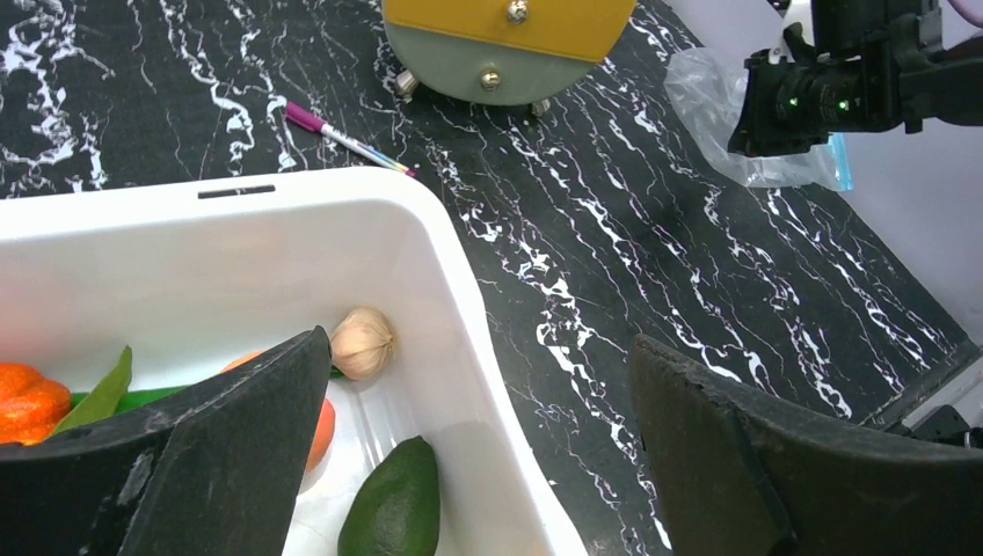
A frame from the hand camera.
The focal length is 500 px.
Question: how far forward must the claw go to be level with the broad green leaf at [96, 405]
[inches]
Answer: Close to 1.7 inches.

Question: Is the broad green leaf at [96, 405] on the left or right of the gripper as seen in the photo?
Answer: Going by the photo, left.

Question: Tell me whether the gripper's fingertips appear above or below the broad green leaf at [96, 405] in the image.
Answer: The gripper's fingertips appear above the broad green leaf at [96, 405] in the image.

